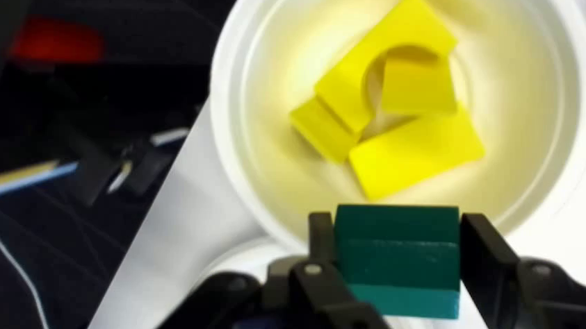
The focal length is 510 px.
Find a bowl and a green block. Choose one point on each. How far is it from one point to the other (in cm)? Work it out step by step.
Bowl: pixel (232, 76), depth ≈ 21.8 cm
Green block: pixel (397, 256), depth ≈ 16.5 cm
Gap in the image plane ≈ 9.3 cm
Depth gap = 21.8 − 16.5 = 5.3 cm
Straight-line distance = √(gap in the image plane² + depth gap²) = √(9.3² + 5.3²) = 10.7 cm
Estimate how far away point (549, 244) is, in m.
0.265
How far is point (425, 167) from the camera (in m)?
0.242
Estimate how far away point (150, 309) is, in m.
0.312
